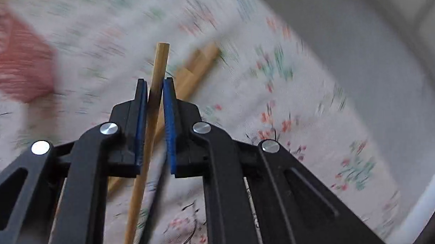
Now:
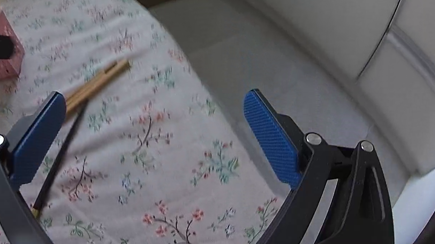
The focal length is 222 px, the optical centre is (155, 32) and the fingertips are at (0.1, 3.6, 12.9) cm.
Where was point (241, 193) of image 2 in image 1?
[375, 194]
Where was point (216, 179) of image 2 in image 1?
[353, 188]
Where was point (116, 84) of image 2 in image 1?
[210, 86]
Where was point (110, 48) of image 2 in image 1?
[182, 27]
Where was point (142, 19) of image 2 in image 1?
out of view
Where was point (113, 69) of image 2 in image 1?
[200, 62]
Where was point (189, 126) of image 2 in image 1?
[323, 132]
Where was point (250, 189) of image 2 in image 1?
[381, 187]
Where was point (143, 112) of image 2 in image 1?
[263, 124]
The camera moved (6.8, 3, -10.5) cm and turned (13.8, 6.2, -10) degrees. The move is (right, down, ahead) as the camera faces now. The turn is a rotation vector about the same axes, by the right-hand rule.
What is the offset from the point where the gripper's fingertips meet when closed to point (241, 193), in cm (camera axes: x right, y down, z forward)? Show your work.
Match in image 1: (375, 194)
Lens distortion: too large to triangulate
Depth ≈ 15.3 cm
Right of the camera ≈ 8.0 cm
Down from the camera ≈ 14.9 cm
From the fingertips = (right, down, depth) - fingertips = (8.0, 14.9, 15.3) - (0.1, 3.6, 12.9) = (7.9, 11.3, 2.4) cm
Is that point where the fingertips would close? no
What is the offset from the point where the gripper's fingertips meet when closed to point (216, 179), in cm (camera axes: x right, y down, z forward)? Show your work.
Match in image 1: (353, 188)
Lens distortion: too large to triangulate
Depth ≈ 16.9 cm
Right of the camera ≈ 5.7 cm
Down from the camera ≈ 13.9 cm
From the fingertips = (right, down, depth) - fingertips = (5.7, 13.9, 16.9) - (0.1, 3.6, 12.9) = (5.6, 10.3, 4.0) cm
Is that point where the fingertips would close? no
